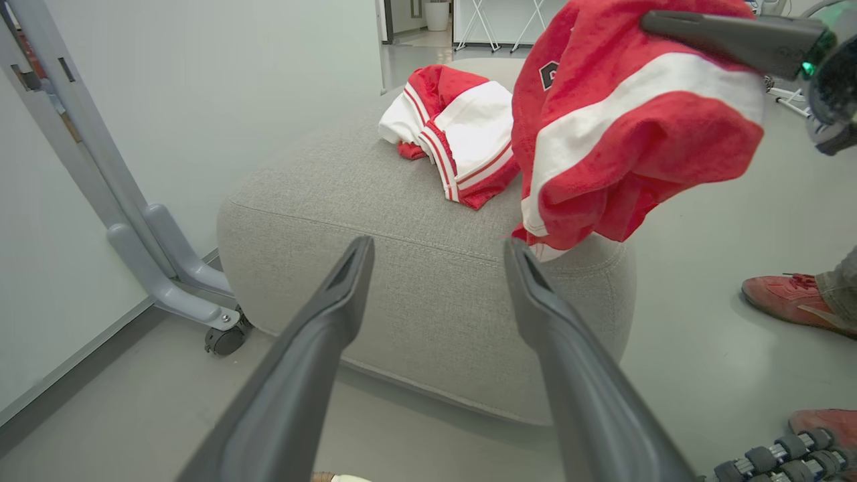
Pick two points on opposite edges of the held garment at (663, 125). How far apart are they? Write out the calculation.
Physical size ≈ 14.3 cm
Edges: (513, 125), (761, 125)
Apparent size = 761 - 513 = 248 px
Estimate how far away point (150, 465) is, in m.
0.451
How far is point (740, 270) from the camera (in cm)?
74.3
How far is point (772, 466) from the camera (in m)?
0.279
